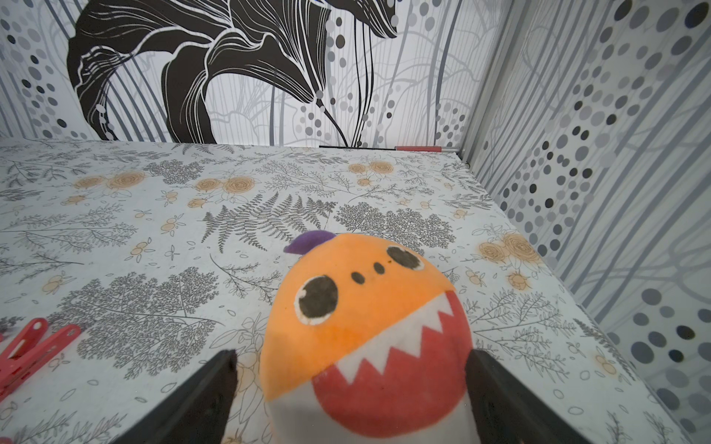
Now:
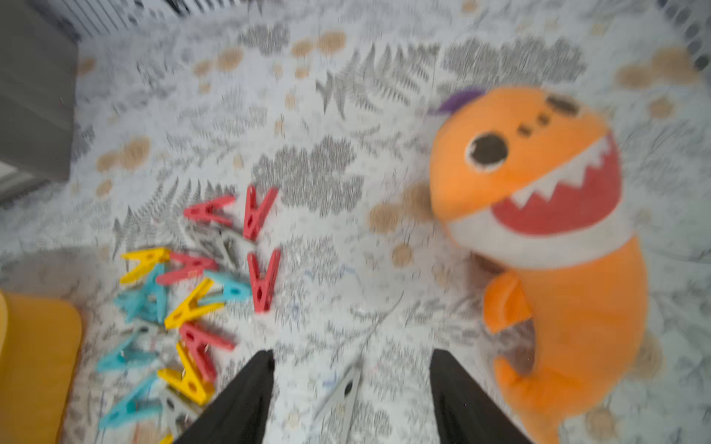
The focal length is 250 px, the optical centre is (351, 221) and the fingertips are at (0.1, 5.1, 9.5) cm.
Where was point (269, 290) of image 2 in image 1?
out of view
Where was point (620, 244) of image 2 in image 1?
out of view
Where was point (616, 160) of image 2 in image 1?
[462, 323]
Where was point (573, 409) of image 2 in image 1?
out of view
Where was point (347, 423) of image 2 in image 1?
out of view
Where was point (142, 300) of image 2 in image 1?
out of view
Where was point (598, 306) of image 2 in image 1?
out of view
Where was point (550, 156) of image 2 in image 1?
[382, 311]
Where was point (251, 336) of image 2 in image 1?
out of view
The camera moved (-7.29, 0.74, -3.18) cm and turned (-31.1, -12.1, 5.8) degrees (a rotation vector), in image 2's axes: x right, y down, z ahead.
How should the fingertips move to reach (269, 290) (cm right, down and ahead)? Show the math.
In image 1: out of view, so can't triangulate
Depth by eye ≈ 23.2 cm
Right of the camera ≈ -7.6 cm
Down from the camera ≈ 5.9 cm
Offset = (right, down, depth) − fingertips = (-7.6, 5.9, 23.2) − (0.1, 5.1, 9.5) = (-7.7, 0.8, 13.7) cm
Would closing now pinch that exact spot? no
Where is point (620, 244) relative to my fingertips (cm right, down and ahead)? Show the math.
In image 1: out of view, so can't triangulate
Depth by eye ≈ 13.9 cm
Right of the camera ≈ 15.0 cm
Down from the camera ≈ 1.1 cm
Offset = (right, down, depth) − fingertips = (15.0, 1.1, 13.9) − (0.1, 5.1, 9.5) = (14.9, -4.0, 4.4) cm
Would closing now pinch that exact spot? no
